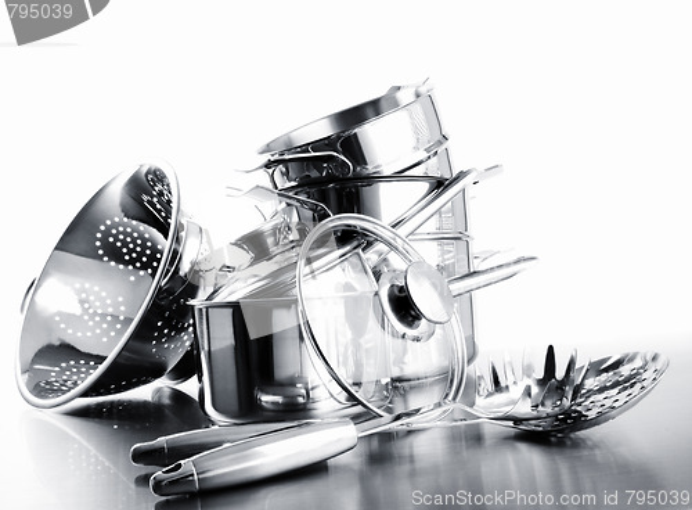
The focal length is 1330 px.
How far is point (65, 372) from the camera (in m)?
1.029
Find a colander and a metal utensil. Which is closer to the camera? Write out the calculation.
Colander: at (114, 295), depth: about 104.8 cm
Metal utensil: at (492, 403), depth: about 83.4 cm
Depths: 83.4 < 104.8
Answer: metal utensil
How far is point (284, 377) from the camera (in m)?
0.816
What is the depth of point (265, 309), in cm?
81.1
